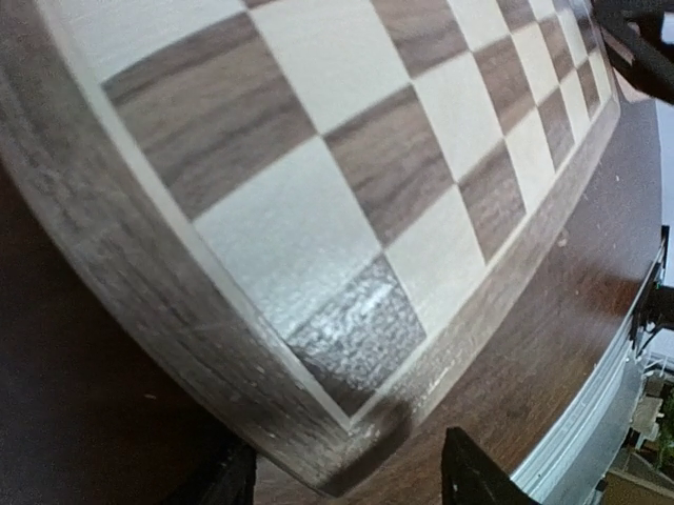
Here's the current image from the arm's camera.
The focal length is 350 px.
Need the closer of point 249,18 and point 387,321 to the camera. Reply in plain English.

Looks like point 249,18.

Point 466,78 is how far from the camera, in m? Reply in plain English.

The camera is 0.097 m from point 466,78.

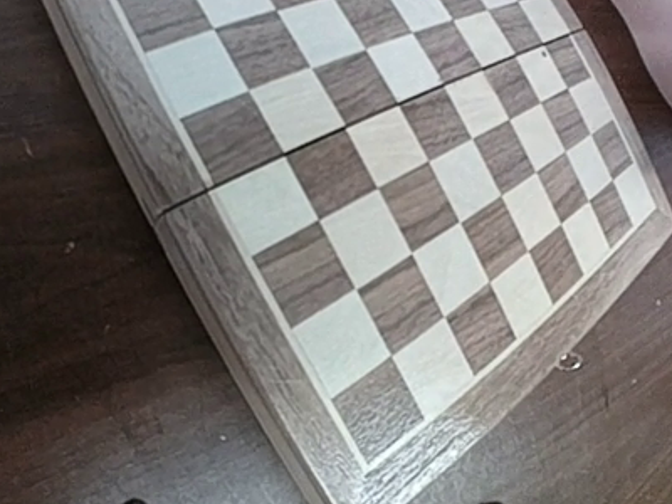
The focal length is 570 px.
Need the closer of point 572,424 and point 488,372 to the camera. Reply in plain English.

Looks like point 488,372.

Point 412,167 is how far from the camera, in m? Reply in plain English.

The camera is 0.238 m from point 412,167.

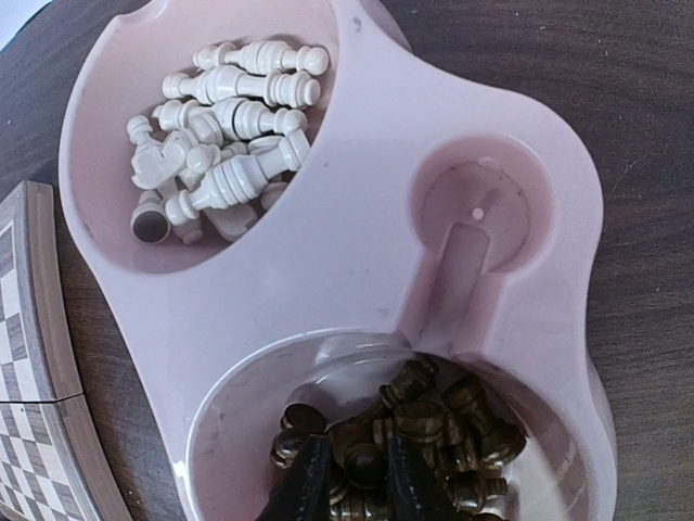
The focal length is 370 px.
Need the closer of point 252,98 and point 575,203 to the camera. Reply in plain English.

Looks like point 575,203.

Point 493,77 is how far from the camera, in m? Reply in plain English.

The camera is 0.124 m from point 493,77.

